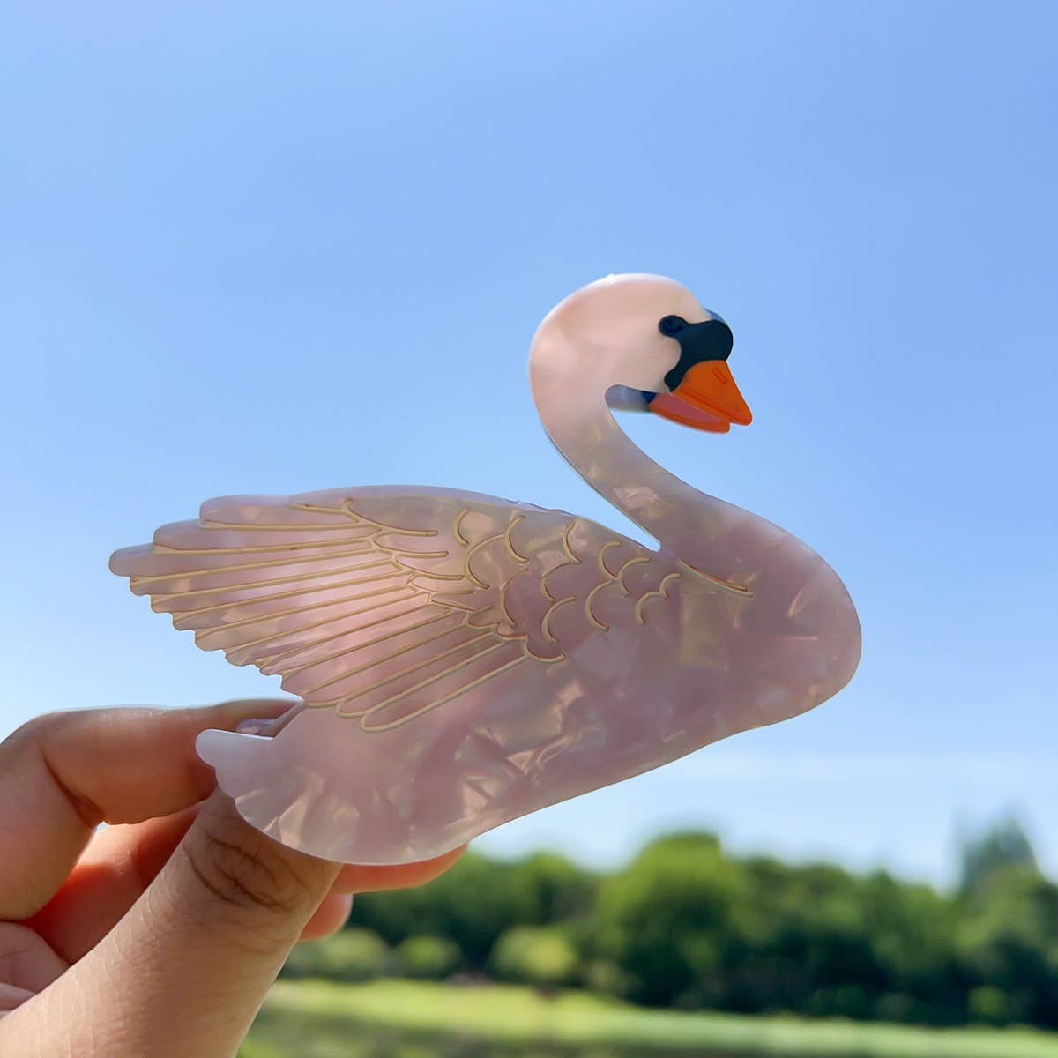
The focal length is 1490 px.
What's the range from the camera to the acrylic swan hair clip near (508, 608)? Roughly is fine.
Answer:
about 20 cm
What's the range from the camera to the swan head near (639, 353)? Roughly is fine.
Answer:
about 21 cm
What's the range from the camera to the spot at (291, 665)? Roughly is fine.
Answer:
about 20 cm
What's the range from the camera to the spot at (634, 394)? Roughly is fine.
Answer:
about 21 cm
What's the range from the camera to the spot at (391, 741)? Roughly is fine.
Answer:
about 20 cm
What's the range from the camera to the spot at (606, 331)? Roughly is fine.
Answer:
about 20 cm
